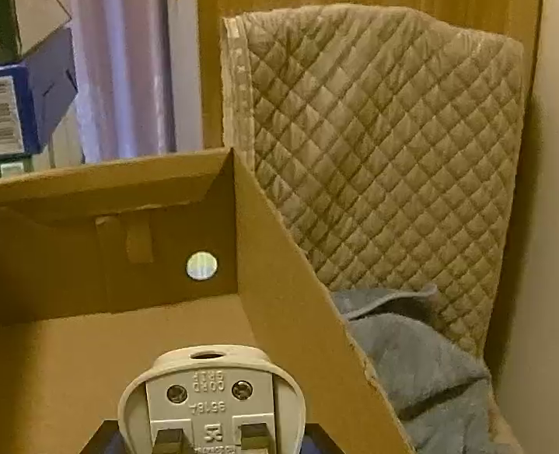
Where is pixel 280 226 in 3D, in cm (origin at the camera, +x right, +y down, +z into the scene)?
(0.0, 0.0, 32.0)

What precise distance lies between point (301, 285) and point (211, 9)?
503mm

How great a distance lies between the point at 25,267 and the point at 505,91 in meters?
0.636

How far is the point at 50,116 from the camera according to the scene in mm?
547

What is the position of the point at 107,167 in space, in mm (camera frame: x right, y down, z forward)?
(-121, -44, 400)

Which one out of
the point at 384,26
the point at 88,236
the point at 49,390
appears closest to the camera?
the point at 49,390

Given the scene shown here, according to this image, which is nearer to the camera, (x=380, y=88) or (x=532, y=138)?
(x=380, y=88)

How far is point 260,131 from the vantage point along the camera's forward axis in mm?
705

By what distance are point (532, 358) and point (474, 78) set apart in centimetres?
45.9

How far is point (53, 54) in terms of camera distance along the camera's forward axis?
56.1 centimetres

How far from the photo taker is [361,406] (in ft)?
0.704

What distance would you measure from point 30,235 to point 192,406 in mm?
327

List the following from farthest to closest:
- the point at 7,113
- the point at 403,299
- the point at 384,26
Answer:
the point at 403,299 > the point at 384,26 > the point at 7,113

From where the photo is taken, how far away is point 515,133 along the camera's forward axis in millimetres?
763

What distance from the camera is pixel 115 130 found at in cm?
158.9

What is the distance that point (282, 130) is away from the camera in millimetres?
712

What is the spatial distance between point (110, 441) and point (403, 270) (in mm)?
725

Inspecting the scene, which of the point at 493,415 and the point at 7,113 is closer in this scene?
the point at 7,113

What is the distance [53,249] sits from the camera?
41.6 centimetres

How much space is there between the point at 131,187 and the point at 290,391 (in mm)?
307

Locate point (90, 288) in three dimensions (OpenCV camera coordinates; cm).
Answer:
(-14.8, 4.7, 43.9)

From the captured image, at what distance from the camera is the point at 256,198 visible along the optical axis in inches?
14.43

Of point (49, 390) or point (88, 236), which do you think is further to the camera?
point (88, 236)
